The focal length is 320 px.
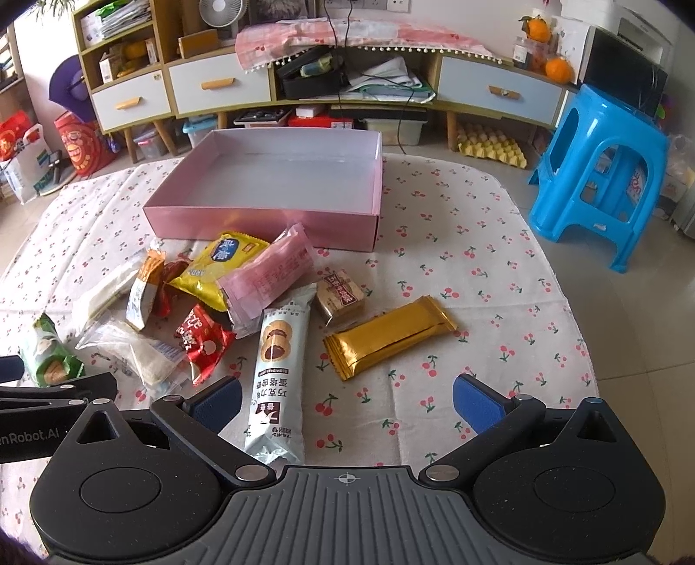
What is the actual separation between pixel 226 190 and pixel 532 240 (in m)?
0.383

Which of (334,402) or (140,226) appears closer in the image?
(334,402)

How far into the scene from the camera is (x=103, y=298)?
9.99 inches

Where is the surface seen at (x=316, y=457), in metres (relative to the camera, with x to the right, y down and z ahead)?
(-0.022, 0.106, 0.200)

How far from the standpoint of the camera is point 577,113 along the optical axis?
26.83 inches

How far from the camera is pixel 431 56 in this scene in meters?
0.814

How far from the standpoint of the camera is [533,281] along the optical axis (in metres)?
0.296

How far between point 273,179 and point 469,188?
0.261m

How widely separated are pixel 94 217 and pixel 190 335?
0.328 metres

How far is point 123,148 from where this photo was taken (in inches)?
42.30

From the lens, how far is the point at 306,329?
0.788 feet

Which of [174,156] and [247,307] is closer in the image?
[247,307]

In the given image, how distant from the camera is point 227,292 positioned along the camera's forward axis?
9.11 inches

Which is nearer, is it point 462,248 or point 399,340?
point 399,340

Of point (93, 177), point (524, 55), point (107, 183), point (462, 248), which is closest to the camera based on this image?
point (462, 248)

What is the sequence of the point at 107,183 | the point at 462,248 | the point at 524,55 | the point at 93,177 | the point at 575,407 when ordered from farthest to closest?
the point at 93,177, the point at 524,55, the point at 107,183, the point at 462,248, the point at 575,407

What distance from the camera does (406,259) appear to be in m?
0.313

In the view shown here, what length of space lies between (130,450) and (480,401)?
10.6 centimetres

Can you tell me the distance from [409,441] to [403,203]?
0.879 ft

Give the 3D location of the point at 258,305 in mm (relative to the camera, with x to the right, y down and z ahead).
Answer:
(-68, 4, 237)

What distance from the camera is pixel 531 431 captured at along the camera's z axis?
7.2cm

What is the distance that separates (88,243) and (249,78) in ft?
2.727

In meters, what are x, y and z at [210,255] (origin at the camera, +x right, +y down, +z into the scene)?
(-0.120, -0.038, 0.262)
